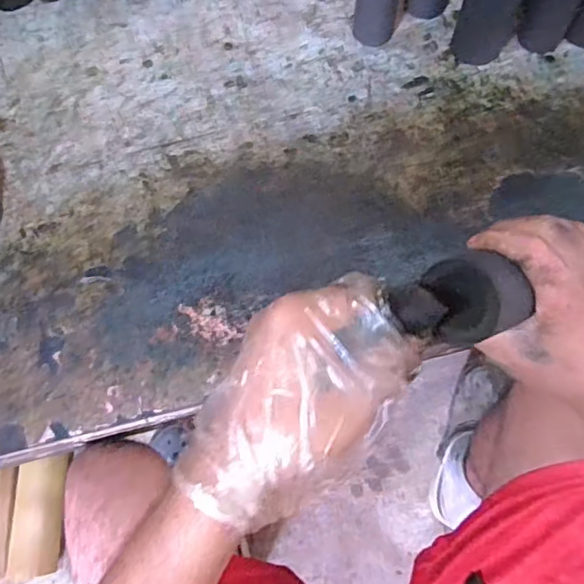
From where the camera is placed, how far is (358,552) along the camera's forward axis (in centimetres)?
95.2

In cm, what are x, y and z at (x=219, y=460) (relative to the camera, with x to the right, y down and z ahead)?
(-3.3, 7.4, 25.2)

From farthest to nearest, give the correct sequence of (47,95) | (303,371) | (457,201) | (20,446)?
(47,95)
(457,201)
(20,446)
(303,371)

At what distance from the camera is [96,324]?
0.518 meters

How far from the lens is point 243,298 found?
52.9cm

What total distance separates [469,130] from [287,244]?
0.240 m

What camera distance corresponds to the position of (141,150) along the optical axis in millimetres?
586

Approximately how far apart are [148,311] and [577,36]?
561 millimetres

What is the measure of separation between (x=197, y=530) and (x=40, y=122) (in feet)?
1.760

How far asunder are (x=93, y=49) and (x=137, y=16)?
0.072m

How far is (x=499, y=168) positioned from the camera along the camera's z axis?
0.574 m

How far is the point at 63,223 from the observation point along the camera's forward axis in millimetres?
559

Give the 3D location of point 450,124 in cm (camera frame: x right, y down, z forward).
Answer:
(17.4, -18.8, 59.0)

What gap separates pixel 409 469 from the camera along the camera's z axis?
99.3 centimetres

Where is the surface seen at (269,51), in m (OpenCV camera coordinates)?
(-0.027, -0.296, 0.636)

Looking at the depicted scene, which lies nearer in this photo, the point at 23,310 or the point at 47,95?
the point at 23,310

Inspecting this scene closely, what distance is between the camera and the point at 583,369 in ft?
1.140

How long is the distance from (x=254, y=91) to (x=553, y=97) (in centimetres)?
33.6

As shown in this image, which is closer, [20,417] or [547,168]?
[20,417]

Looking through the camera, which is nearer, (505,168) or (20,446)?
(20,446)

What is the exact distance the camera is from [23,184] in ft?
1.901

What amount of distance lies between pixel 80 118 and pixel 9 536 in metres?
0.711

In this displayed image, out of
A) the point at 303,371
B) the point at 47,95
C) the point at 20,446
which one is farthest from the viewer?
the point at 47,95
